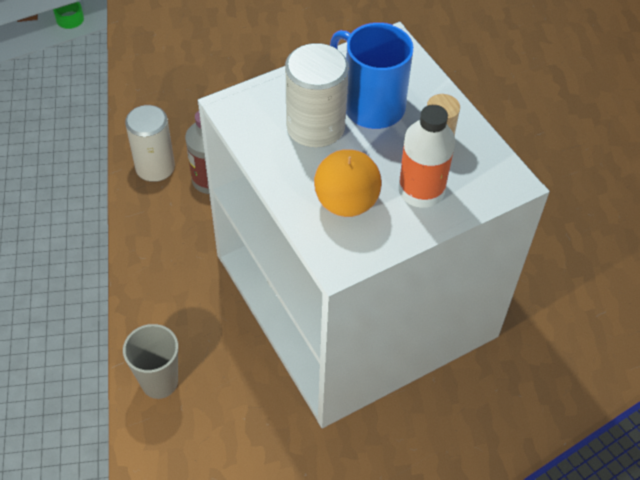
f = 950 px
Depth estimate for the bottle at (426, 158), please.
3.4 ft

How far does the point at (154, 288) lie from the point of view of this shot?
4.8 ft

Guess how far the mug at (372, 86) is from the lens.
3.7 ft

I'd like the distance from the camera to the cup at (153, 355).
4.5 ft

